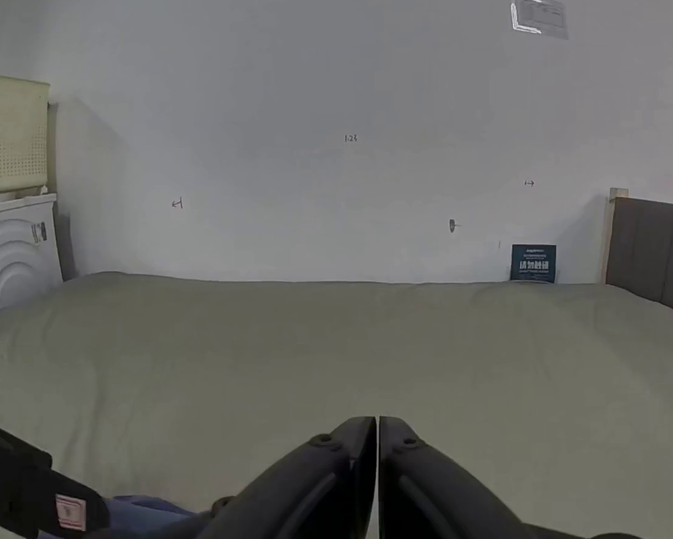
depth of the surface at column 551, row 27 - 86.6 cm
the surface at column 321, row 389 distance from lens - 51.6 cm
closer: the surface at column 482, row 349 or the surface at column 213, row 83 - the surface at column 482, row 349
which farther the surface at column 246, row 126 or the surface at column 621, row 445 - the surface at column 246, row 126
